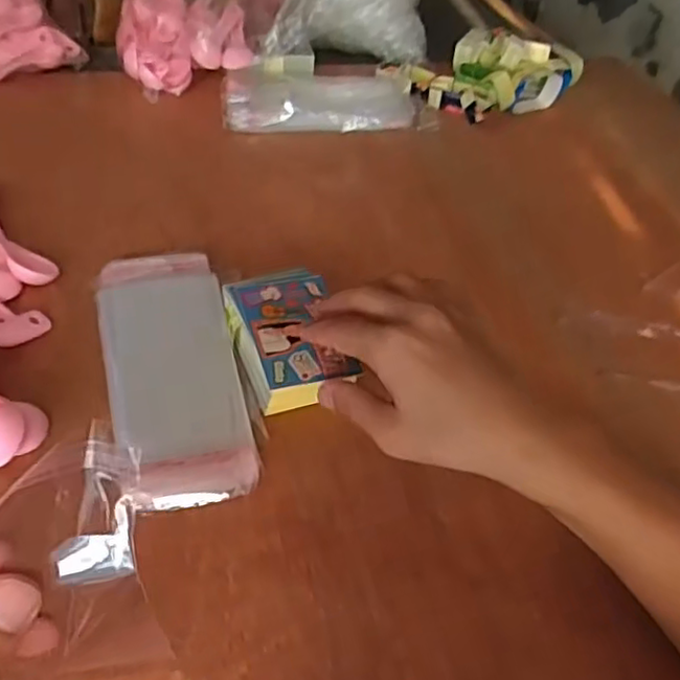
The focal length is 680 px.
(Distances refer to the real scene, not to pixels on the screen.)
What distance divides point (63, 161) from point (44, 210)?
0.096m

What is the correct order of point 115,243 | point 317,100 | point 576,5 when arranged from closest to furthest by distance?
point 115,243 → point 317,100 → point 576,5

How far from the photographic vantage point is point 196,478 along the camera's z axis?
0.392 metres

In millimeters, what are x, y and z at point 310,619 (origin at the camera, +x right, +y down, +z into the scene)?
(-15, 143, 346)

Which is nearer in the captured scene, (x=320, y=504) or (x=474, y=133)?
(x=320, y=504)

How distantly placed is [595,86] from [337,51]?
0.340 metres

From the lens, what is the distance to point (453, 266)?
0.585 metres

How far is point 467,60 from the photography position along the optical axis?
2.953 ft

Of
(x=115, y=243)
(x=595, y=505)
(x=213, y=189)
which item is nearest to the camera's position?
(x=595, y=505)

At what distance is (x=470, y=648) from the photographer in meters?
0.343

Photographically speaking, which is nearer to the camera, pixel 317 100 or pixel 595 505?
pixel 595 505

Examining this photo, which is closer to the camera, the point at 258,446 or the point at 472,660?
the point at 472,660

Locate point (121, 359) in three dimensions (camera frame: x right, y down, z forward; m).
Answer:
(-0.146, 0.013, 0.455)

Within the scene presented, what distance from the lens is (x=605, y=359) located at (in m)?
0.509

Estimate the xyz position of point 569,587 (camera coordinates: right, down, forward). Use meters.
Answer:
(0.125, 0.134, 0.369)

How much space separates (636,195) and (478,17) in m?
0.653

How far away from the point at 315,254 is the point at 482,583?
31.7cm

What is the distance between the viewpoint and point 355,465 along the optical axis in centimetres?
41.8

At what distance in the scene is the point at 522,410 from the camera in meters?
0.347

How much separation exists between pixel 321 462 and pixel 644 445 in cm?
22.1

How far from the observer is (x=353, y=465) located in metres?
0.418

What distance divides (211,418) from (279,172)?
334mm

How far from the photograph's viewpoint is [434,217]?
0.638 metres
